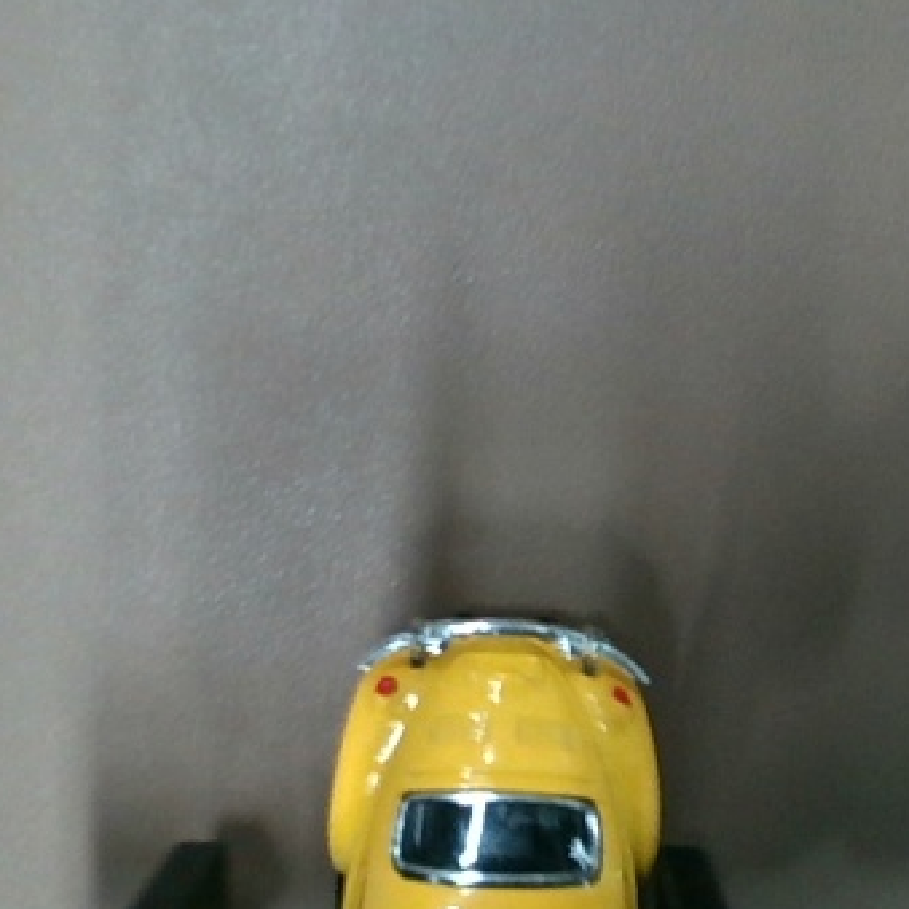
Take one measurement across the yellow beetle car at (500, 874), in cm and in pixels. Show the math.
Physical size ~ 3.6 cm
Edges: (341, 873), (641, 876)
Size in pixels = sqrt((641 - 341)**2 + (876 - 873)**2) = 300 px
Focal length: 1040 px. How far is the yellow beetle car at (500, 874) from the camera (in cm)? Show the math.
Distance = focal length * physical size / size in pixels = 1040 * 3.6 / 300 = 12.5 cm
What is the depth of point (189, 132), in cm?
14.1
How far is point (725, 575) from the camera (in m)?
0.150
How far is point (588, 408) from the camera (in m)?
0.147
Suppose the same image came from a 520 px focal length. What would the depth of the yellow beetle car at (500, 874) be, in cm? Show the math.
Distance = focal length * physical size / size in pixels = 520 * 3.6 / 300 = 6.2 cm
